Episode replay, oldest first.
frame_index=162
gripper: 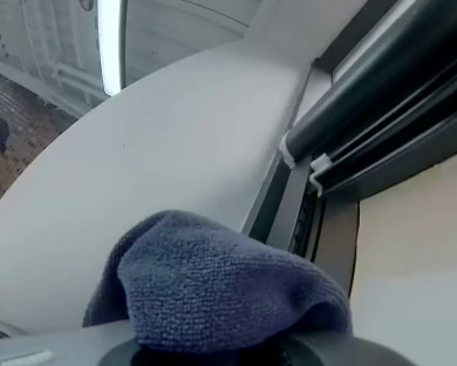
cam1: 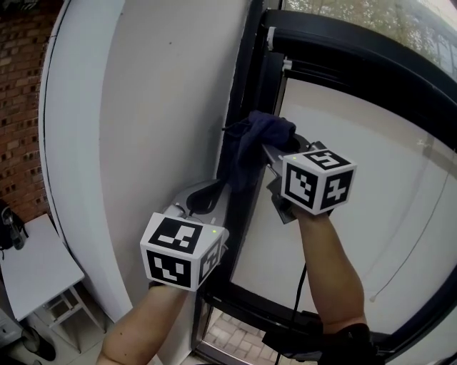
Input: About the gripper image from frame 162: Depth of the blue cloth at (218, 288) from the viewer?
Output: About 5.2 centimeters
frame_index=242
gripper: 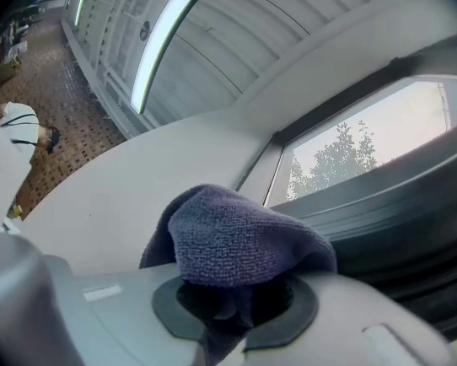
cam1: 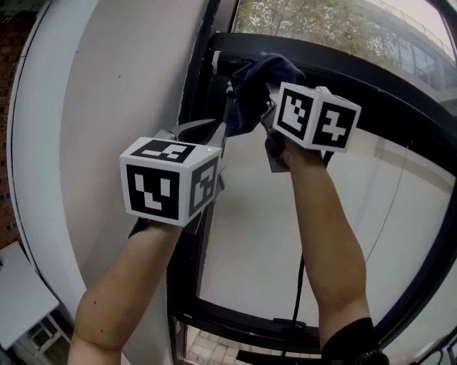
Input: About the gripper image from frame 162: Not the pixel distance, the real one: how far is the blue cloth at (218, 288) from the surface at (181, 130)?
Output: About 25.0 centimeters
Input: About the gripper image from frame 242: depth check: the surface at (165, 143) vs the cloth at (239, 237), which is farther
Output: The surface at (165, 143)
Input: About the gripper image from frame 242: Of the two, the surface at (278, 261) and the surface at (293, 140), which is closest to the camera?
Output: The surface at (278, 261)
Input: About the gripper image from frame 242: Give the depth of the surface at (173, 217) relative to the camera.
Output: About 7.8 centimeters
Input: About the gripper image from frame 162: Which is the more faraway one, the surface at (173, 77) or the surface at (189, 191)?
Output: The surface at (173, 77)
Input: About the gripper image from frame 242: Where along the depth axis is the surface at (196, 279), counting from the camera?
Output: About 4.6 centimeters
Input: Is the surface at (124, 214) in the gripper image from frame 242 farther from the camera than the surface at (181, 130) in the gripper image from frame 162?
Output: No
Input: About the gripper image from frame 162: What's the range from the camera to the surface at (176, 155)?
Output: About 23.9 centimeters
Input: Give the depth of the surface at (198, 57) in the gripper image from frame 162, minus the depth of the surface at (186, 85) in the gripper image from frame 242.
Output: -78.3 centimeters
